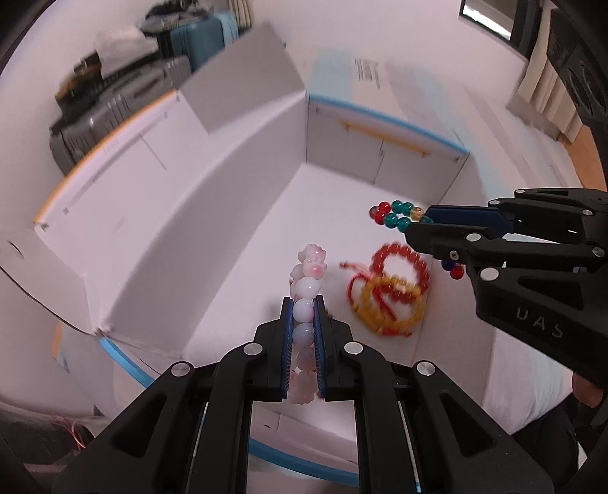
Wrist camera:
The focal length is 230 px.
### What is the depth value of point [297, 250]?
Roughly 26.8 cm from the viewpoint.

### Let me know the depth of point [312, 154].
It's 33.7 cm away.

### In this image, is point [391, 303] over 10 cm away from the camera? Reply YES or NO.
YES

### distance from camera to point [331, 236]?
I'd estimate 28.1 cm.

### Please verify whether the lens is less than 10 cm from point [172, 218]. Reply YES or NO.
NO

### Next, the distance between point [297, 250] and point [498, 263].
About 21.8 cm, straight-line.

